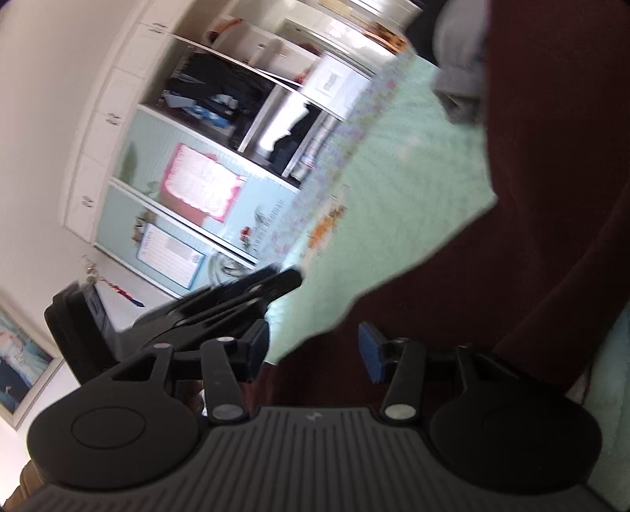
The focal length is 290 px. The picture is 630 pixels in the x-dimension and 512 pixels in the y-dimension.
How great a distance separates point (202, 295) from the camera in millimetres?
250

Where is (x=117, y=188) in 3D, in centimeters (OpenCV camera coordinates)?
(-180.1, -62.3, 217.1)

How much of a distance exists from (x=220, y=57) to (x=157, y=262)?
1901 mm

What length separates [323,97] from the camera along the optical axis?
193.0 cm

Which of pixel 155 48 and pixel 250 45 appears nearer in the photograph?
pixel 155 48

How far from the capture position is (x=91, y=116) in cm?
184.1

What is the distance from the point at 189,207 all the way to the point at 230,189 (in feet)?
1.292

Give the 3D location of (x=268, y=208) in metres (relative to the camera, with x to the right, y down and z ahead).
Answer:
(-0.371, -0.376, 2.273)

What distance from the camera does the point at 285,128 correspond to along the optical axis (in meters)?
2.211

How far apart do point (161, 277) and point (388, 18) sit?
10.820 ft

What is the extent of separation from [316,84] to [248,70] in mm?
554

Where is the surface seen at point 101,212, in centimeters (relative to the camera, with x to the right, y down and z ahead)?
(-206.6, -43.0, 225.8)

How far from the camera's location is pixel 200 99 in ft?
6.474

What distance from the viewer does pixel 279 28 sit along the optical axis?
2.495 metres

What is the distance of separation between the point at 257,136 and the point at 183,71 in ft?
2.958

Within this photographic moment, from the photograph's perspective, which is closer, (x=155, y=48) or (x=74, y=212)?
(x=155, y=48)

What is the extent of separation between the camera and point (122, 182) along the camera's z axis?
215.0 cm

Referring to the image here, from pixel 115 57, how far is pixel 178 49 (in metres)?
0.609

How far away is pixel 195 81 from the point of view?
6.306 feet

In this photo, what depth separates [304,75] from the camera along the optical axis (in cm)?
199.6
